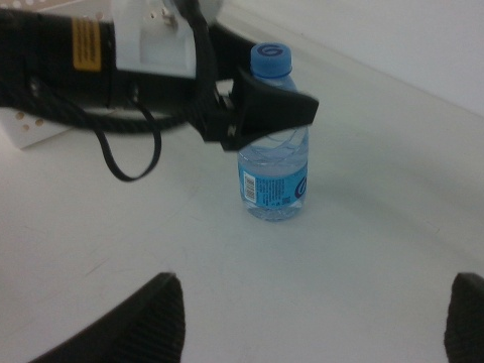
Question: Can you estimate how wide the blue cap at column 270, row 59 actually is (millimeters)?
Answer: 29 millimeters

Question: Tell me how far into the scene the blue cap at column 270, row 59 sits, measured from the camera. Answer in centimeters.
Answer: 33.2 centimeters

